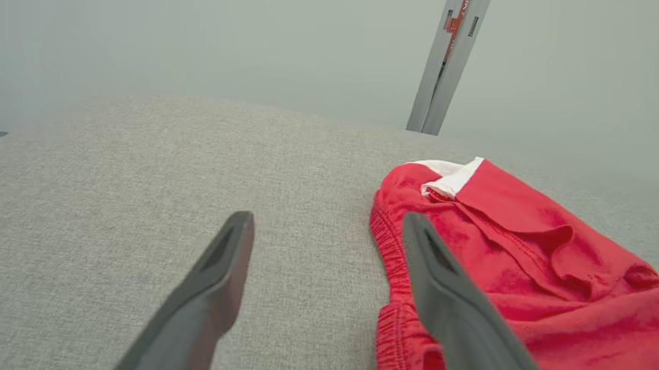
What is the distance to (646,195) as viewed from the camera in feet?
1.519

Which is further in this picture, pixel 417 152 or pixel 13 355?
pixel 417 152

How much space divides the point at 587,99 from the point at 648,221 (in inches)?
19.49

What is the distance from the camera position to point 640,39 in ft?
2.394

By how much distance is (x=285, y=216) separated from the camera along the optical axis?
0.941 feet

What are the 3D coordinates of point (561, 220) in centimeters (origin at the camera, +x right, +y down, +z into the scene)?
(18.5, 2.9, 29.5)

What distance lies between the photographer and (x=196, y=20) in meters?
0.726

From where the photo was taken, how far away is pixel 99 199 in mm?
270

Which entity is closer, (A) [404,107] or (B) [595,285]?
(B) [595,285]

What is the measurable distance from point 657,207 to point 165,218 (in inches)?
21.42

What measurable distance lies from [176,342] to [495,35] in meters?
0.822

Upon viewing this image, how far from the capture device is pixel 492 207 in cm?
29.1

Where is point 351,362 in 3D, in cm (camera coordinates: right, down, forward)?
(1.2, 10.0, 20.1)

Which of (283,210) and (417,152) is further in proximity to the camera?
(417,152)

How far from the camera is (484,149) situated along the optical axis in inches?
19.25

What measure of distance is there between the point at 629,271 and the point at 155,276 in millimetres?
329

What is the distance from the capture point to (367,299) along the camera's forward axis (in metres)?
0.236

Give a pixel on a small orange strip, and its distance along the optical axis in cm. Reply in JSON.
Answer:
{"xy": [456, 20], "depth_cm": 72.2}
